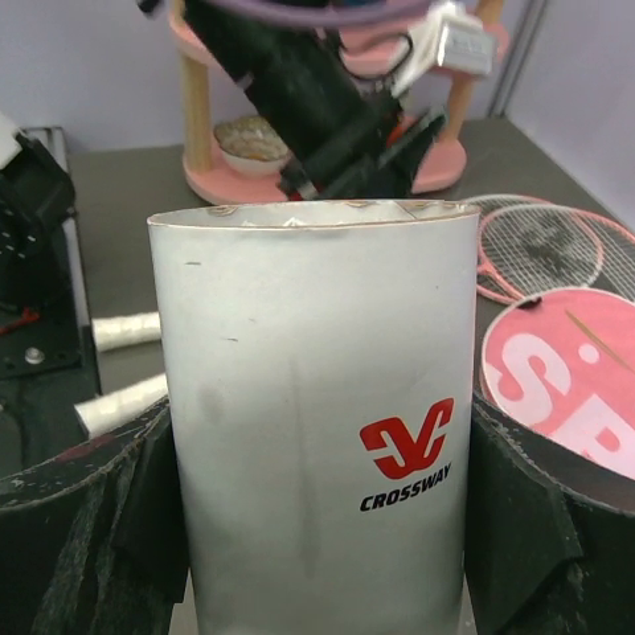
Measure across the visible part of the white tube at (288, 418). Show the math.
Real span ≈ 5.5 cm
Endpoints: (172, 418), (468, 418)
Span in the image = 468 − 172 = 296 px
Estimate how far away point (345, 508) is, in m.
0.086
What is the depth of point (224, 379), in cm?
8.0
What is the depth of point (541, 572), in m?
0.073
